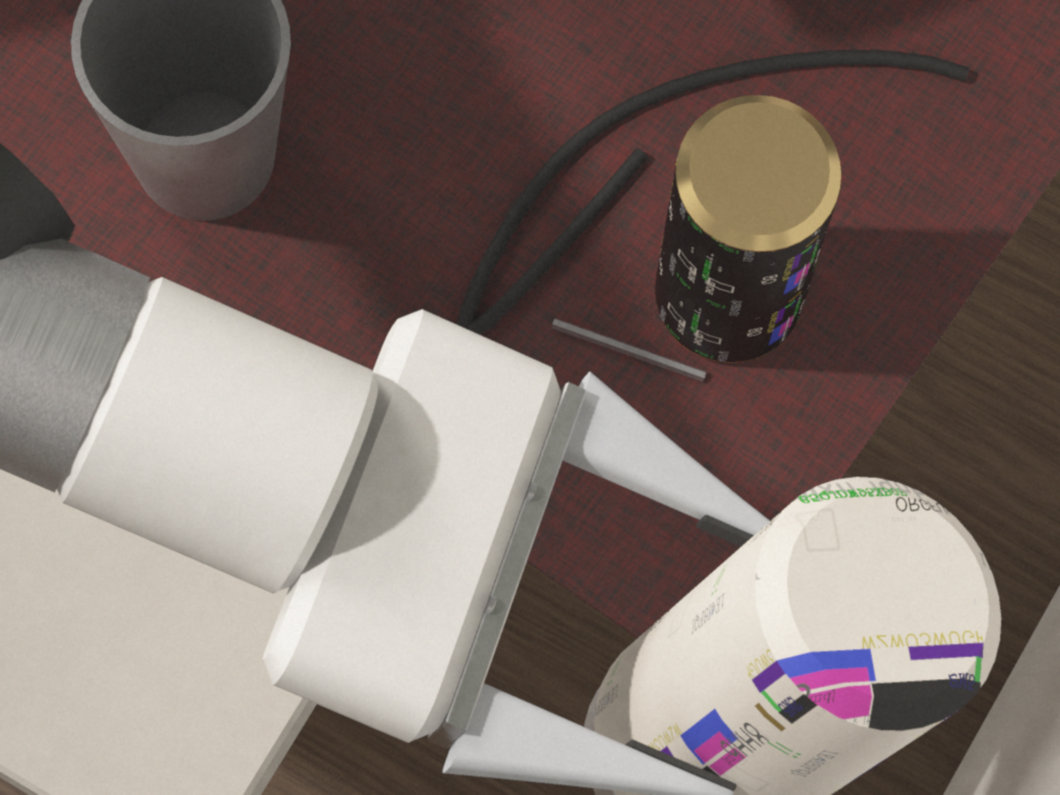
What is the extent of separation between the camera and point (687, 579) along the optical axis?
1200 mm

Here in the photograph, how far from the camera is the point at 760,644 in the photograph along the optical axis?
2.765ft

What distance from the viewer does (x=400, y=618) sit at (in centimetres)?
87.4

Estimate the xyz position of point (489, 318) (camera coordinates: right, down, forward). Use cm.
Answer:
(-1.4, -2.8, 121.9)

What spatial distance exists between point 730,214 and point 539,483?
21.7cm

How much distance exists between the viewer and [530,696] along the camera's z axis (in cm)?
189.3

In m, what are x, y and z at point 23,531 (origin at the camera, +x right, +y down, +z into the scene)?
(-0.177, 0.047, 1.203)

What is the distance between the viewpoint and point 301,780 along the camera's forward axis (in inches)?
73.92

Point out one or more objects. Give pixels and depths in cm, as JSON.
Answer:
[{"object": "can", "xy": [745, 226], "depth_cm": 109.4}]

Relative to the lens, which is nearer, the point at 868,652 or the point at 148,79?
the point at 868,652

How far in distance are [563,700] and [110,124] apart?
2.686 feet

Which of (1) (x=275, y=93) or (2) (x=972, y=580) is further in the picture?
(1) (x=275, y=93)

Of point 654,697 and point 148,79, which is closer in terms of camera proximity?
point 654,697

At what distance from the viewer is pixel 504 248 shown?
48.37 inches

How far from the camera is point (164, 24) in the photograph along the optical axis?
1.189 m

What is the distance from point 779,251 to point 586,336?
13.7 centimetres

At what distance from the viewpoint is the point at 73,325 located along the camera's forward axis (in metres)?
0.856

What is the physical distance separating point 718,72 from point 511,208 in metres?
0.091
